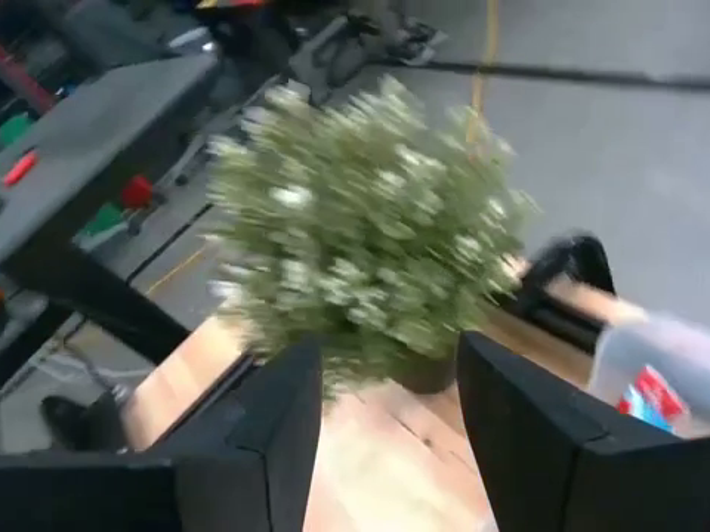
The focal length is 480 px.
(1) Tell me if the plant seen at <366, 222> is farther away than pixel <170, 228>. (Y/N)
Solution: N
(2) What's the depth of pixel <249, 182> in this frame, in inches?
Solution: About 9.5 in from the camera.
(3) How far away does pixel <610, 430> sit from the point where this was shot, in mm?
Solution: 62 mm, roughly.
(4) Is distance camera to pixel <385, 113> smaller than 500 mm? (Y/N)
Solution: Y
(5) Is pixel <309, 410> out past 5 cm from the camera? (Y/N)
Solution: Y
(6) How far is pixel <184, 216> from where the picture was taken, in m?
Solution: 2.603 m, roughly.
